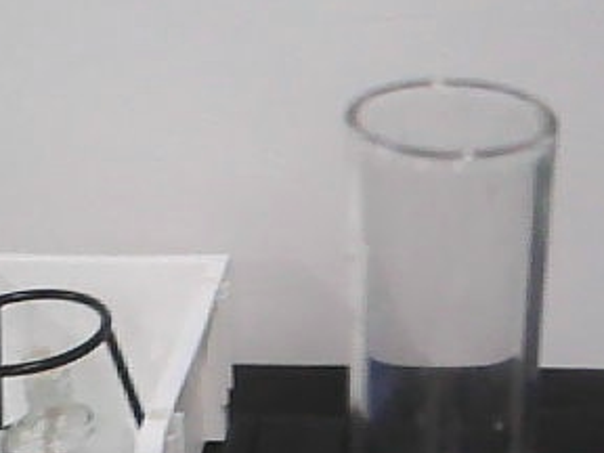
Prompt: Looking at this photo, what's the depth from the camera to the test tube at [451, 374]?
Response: about 9.8 cm

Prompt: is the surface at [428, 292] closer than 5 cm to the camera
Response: nope

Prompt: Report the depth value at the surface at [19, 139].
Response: about 69.2 cm

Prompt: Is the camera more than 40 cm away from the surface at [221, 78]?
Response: yep

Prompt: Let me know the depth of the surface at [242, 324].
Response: about 72.9 cm

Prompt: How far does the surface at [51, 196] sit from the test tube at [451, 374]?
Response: about 63.3 cm

